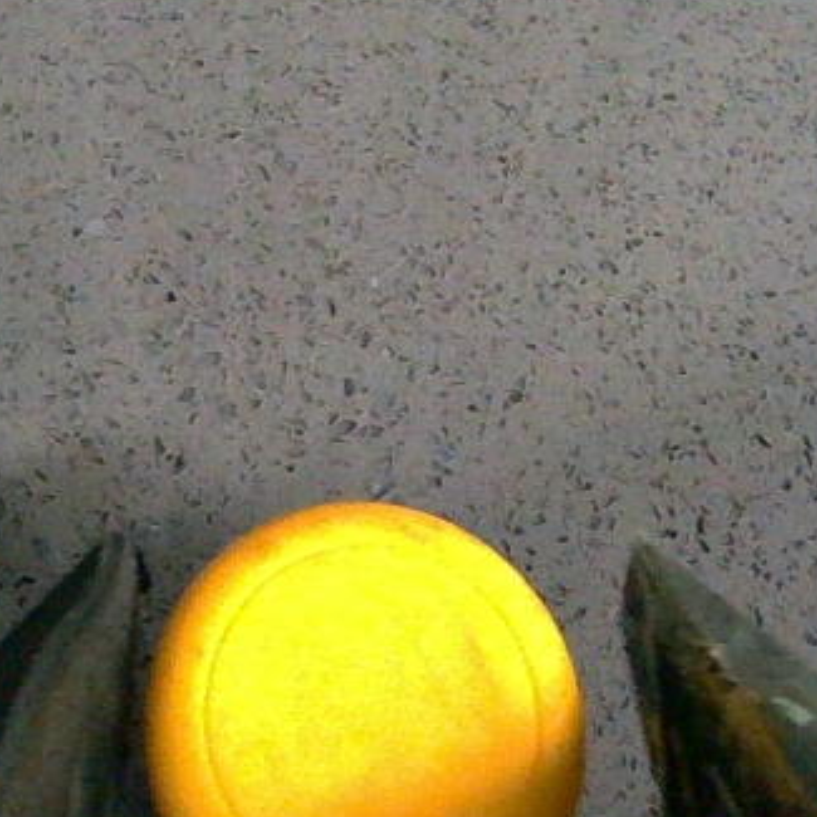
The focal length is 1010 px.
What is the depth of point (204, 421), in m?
0.166
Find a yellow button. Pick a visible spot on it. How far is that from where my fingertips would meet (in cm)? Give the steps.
Where the fingertips would meet: at (371, 570), depth ~ 10.2 cm
Yellow button: at (365, 722), depth ~ 8.0 cm
Ahead = object depth - fingertip depth = 8.0 - 10.2 = -2.2 cm
Right of the fingertips ~ -0.2 cm
Down from the fingertips ~ 0.8 cm
Straight-line distance = sqrt(ahead**2 + right**2 + down**2) = sqrt((-2.2)**2 + (-0.2)**2 + 0.8**2) = 2.3 cm
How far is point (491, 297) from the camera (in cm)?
18.0
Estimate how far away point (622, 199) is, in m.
0.194
